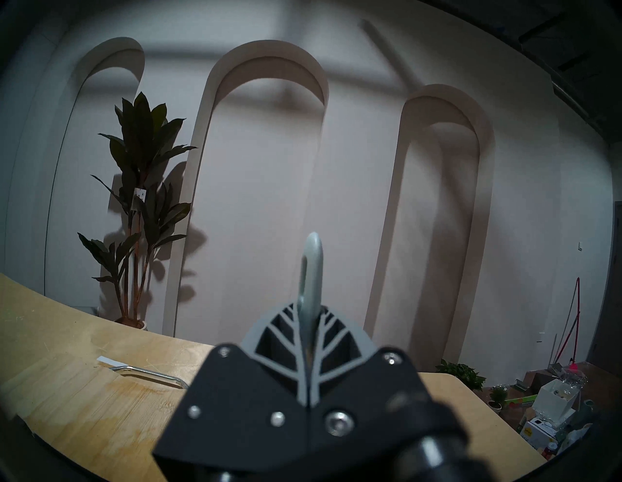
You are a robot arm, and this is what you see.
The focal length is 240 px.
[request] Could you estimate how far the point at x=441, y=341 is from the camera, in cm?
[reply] About 177.7 cm
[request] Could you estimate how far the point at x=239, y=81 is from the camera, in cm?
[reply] About 159.8 cm
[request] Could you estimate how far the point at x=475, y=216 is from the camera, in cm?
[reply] About 171.0 cm
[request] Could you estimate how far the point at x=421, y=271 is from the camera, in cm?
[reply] About 174.5 cm
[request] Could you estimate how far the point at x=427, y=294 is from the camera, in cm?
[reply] About 175.4 cm
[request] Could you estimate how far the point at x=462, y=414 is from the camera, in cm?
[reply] About 27.6 cm
